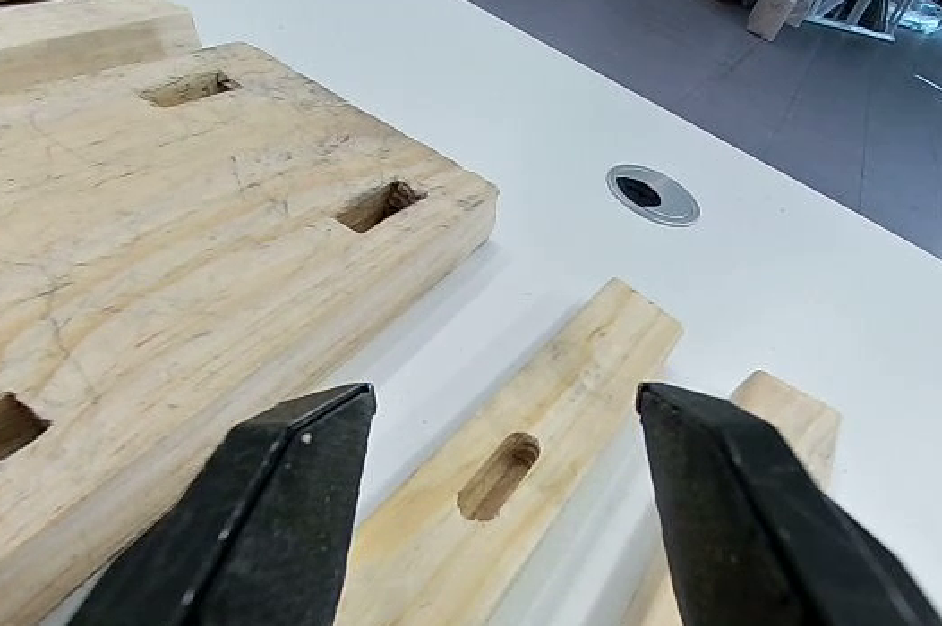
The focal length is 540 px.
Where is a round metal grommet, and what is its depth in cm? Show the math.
Pixel: (650, 194)
Opposite edges: (607, 172), (697, 217)
Apparent size = √((697 - 607)² + (217 - 172)²) = 101 px
Actual size ≈ 5.8 cm
Depth = focal length × actual size / apparent size = 540 × 5.8 / 101 = 31.0 cm
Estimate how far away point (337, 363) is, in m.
0.174
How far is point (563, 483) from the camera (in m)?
0.147
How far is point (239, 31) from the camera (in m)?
0.301
